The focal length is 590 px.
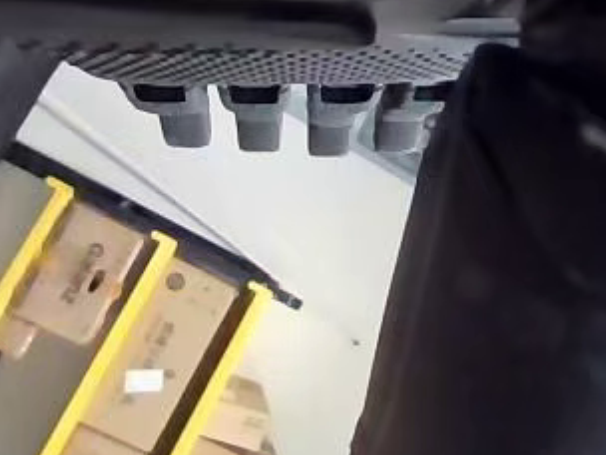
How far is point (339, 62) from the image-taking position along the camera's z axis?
0.264ft

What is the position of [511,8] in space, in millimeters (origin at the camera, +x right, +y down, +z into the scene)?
(19, -20, 54)

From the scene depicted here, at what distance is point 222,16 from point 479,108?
0.084 ft

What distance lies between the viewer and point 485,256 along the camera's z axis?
0.185ft

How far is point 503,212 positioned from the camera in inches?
2.15

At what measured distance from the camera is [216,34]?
0.059 metres

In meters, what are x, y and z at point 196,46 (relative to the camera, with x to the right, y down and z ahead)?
(-0.012, -0.021, 0.067)

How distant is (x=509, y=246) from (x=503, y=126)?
11 mm

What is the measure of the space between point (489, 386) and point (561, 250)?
0.048 feet

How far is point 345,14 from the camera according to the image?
5.4 cm

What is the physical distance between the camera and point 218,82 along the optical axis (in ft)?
0.334

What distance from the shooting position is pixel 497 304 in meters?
0.056

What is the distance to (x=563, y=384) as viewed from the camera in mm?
52

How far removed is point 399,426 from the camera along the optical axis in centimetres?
6.7

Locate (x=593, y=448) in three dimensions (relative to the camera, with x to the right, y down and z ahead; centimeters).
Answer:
(2.5, 1.9, 5.2)
